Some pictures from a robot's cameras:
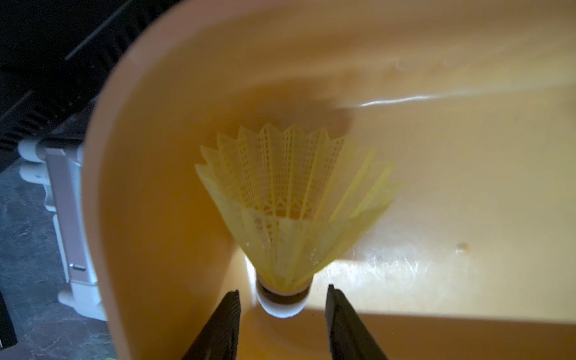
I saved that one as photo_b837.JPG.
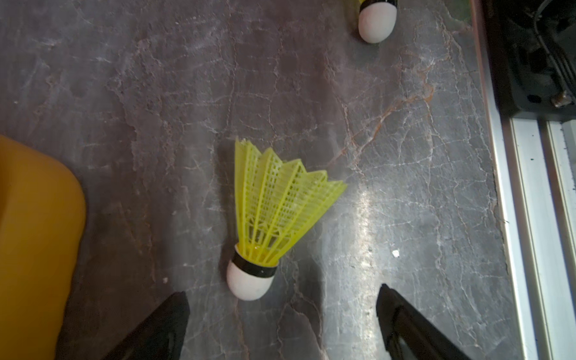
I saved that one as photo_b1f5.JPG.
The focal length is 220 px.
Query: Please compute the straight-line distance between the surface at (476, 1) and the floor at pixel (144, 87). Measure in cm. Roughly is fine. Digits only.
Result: 29
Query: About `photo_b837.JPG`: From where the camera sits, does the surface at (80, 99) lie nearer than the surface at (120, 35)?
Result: no
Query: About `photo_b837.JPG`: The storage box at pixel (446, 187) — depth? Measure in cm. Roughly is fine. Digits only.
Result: 10
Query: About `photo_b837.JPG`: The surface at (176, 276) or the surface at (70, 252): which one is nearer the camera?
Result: surface at (176, 276)
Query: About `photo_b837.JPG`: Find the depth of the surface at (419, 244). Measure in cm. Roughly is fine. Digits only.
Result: 10
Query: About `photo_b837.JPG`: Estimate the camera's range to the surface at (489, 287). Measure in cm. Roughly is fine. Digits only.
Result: 10
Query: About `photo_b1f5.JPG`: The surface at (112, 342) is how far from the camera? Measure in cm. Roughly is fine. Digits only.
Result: 12
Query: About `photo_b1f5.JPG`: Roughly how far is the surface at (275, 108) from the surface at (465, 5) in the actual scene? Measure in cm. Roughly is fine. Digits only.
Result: 19
